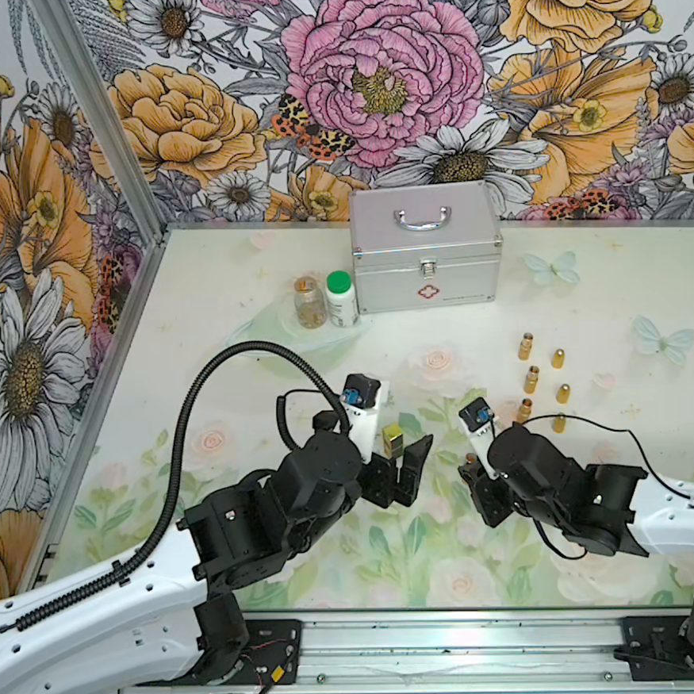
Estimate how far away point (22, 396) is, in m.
0.860
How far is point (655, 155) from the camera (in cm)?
115.6
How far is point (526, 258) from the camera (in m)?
1.184
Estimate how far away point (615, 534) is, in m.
0.592
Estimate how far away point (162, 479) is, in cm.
90.1
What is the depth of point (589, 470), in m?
0.665
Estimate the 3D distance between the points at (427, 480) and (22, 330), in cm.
62.4
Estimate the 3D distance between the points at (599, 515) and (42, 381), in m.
0.814
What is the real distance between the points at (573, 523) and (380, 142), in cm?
75.1
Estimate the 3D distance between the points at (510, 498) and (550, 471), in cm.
10.4
